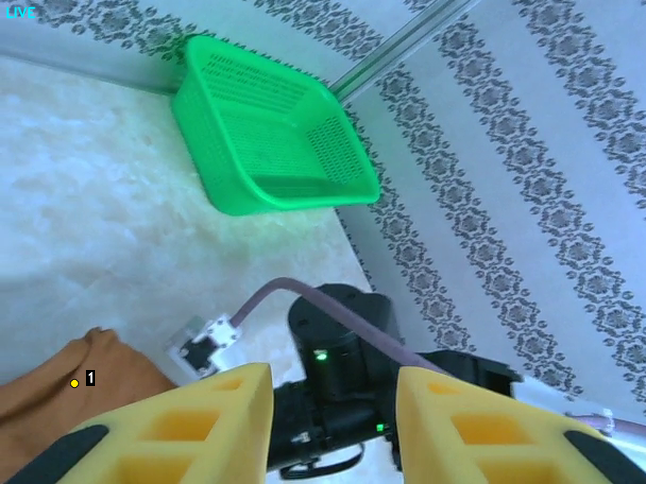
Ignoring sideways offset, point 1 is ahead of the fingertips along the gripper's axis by 5.6 inches.
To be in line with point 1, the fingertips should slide 7.2 inches left.
